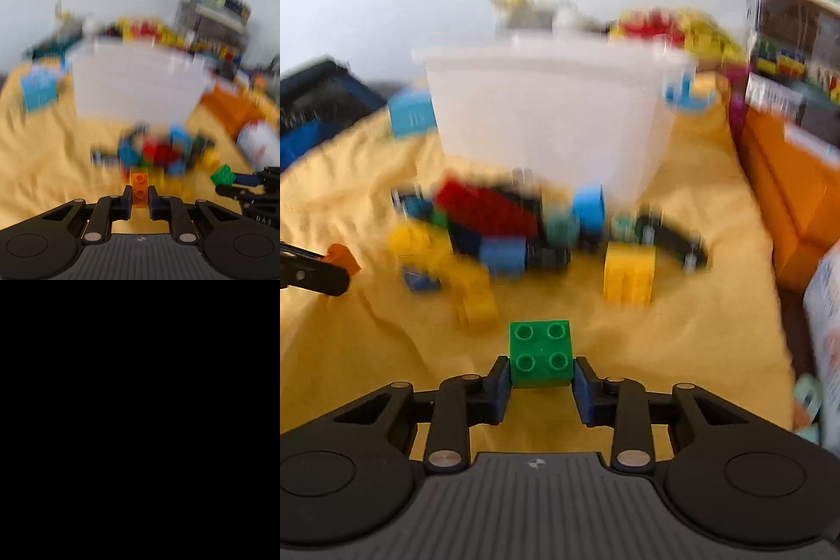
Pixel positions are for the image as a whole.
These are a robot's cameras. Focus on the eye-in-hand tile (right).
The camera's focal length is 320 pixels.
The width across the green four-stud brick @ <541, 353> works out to 1 inch.
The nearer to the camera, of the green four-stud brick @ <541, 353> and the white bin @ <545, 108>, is the green four-stud brick.
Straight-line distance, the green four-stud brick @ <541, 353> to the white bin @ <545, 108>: 8 inches.
